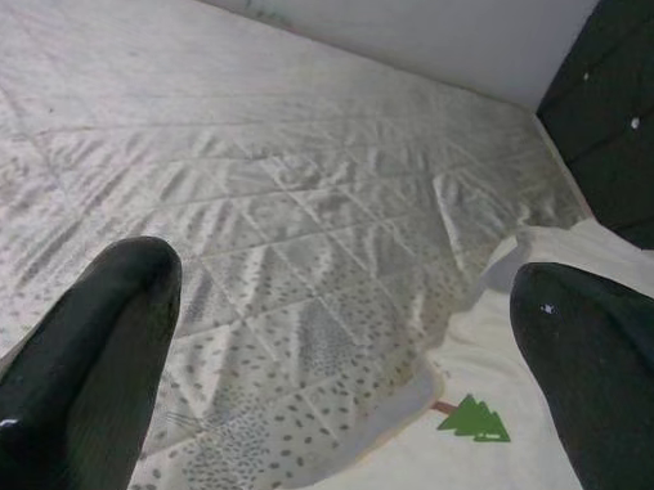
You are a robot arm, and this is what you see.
1. Distance of the spot at <522, 196> from the lens?
about 38.5 inches
2. How far is the spot at <107, 254> from me, looking through this camera?
about 3.5 inches
3. how far away is the spot at <473, 306> from the camera in this shot
about 19.8 inches
4. Which is at less depth: the spot at <588, 17> or the spot at <218, 250>?
the spot at <218, 250>
5. Tell me the distance between the camera and the spot at <83, 174>.
about 25.7 inches
6. The spot at <77, 113> — depth?
about 29.7 inches
7. Straight-line distance, the spot at <107, 254> to the spot at <522, 196>?
about 38.5 inches
